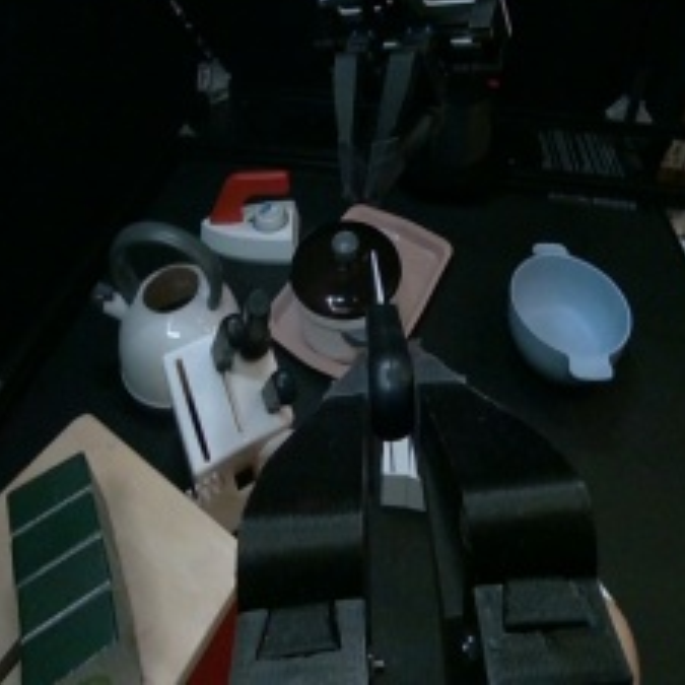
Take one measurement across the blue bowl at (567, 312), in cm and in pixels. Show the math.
True size ≈ 11.4 cm
Opposite edges: (536, 366), (598, 268)
Size in pixels = sqrt((598 - 536)^2 + (366 - 268)^2) = 116 px
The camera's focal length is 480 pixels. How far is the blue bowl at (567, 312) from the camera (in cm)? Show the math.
Depth = focal length * true size / size in pixels = 480 * 11.4 / 116 = 47.2 cm
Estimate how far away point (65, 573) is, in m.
0.209
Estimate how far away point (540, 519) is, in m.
0.072
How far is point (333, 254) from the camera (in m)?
0.449
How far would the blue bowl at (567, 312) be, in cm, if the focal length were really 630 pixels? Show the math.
Depth = focal length * true size / size in pixels = 630 * 11.4 / 116 = 61.9 cm
